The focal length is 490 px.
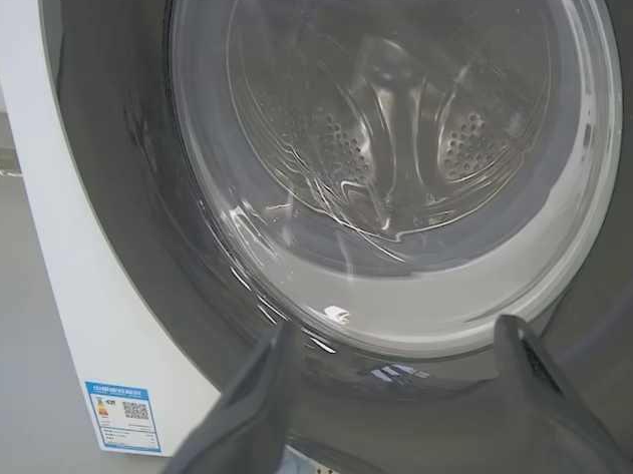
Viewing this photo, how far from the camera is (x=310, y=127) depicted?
0.42 m

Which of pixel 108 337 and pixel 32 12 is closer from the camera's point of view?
pixel 32 12

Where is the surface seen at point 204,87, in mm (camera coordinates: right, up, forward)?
(-83, 112, 392)

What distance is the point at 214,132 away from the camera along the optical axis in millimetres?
411

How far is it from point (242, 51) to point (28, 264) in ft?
2.40

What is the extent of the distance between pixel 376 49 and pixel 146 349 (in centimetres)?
34.7

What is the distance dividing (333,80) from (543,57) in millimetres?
163

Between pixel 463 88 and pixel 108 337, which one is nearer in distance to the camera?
pixel 463 88

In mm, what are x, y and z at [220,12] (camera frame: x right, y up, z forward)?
(-67, 158, 366)

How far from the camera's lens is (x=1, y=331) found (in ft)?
2.60

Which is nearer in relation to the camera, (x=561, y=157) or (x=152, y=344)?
(x=561, y=157)

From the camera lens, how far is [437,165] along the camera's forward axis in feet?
1.37

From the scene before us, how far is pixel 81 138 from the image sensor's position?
0.38 m

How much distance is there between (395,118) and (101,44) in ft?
0.70

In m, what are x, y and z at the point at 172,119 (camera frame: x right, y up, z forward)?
(-0.105, 0.086, 0.389)

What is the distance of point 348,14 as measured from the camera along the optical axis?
0.37 m

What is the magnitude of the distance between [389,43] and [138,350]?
36.4 centimetres

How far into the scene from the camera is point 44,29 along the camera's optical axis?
355mm

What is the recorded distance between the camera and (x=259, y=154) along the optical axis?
0.43m

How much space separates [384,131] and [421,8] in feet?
0.33

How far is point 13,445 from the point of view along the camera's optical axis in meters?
0.62
